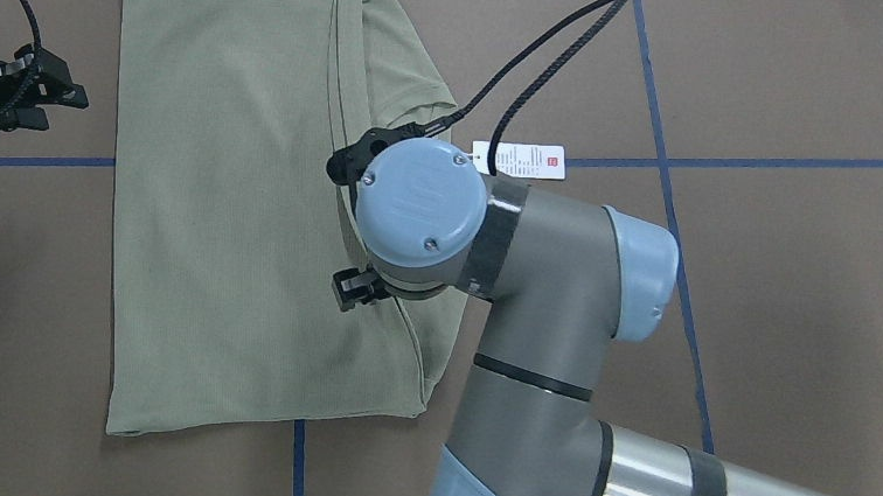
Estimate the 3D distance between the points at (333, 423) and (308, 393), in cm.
3.8
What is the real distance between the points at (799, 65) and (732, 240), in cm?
25.0
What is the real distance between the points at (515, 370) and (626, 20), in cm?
65.0
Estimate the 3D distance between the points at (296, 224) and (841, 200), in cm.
59.4
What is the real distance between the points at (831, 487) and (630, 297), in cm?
48.0
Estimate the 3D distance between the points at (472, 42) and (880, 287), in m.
0.505
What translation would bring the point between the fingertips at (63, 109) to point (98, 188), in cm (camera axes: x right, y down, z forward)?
0.3, 6.6, 11.0
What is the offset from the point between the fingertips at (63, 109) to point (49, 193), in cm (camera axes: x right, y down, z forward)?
-5.0, 7.1, 11.0
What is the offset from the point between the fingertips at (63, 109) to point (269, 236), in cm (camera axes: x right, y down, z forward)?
19.1, 11.9, 7.9
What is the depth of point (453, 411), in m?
0.803
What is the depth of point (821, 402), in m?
0.814
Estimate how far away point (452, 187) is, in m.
0.476
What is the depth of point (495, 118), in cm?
92.8
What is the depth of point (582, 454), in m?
0.479
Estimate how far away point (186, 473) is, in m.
0.784
